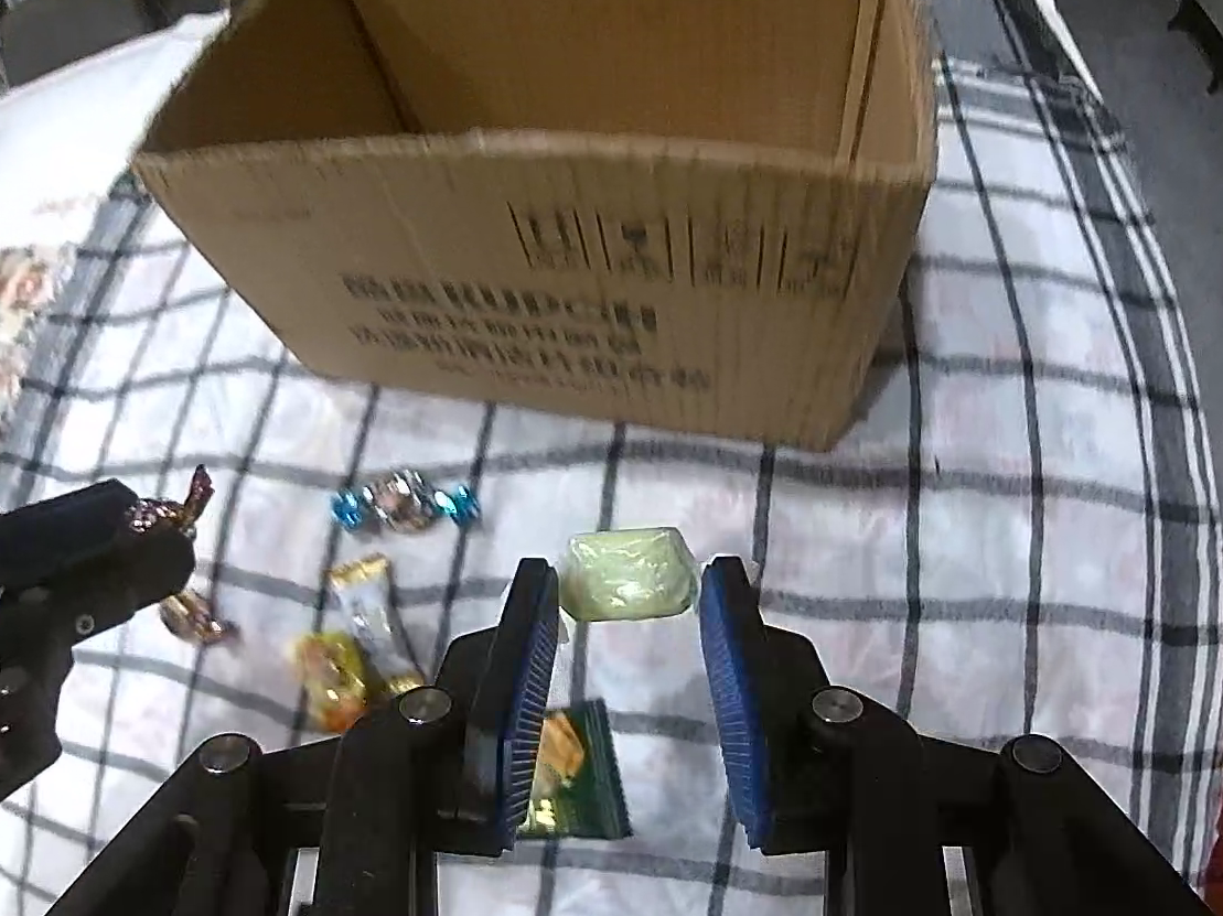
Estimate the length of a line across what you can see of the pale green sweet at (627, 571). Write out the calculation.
Actual size ≈ 1.7 cm
Opposite edges: (624, 531), (631, 619)
Size in pixels = √((631 − 624)² + (619 − 531)²) = 88 px
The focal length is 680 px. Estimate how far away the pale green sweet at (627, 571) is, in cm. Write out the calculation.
Distance from the camera = focal length × actual size / size in pixels = 680 × 1.7 / 88 = 13.1 cm
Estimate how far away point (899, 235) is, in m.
0.14
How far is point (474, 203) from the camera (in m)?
0.15
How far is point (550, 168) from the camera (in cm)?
13.9
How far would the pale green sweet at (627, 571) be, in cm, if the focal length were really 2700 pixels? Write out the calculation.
Distance from the camera = focal length × actual size / size in pixels = 2700 × 1.7 / 88 = 52.2 cm
